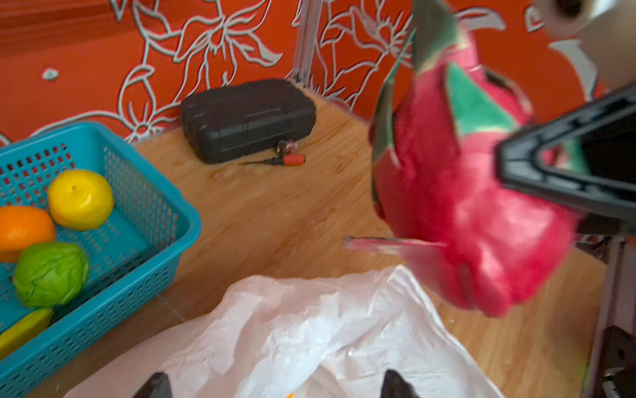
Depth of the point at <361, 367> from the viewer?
31.1 cm
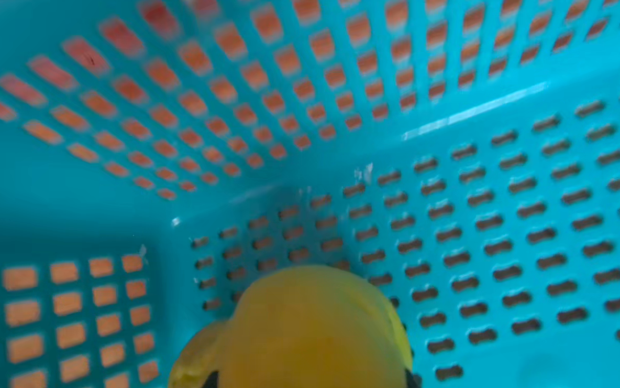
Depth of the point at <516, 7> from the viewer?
9.9 cm
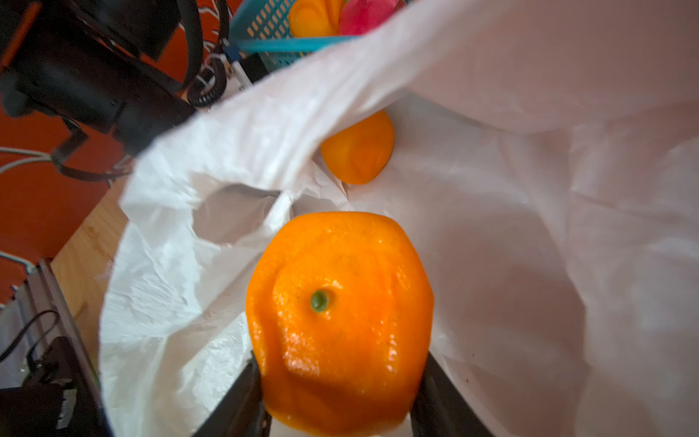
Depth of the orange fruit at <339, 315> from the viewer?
7.6 cm
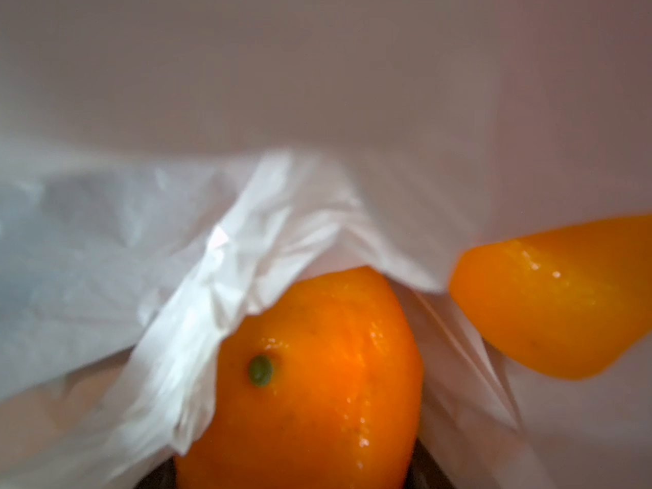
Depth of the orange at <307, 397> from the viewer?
7.5 cm
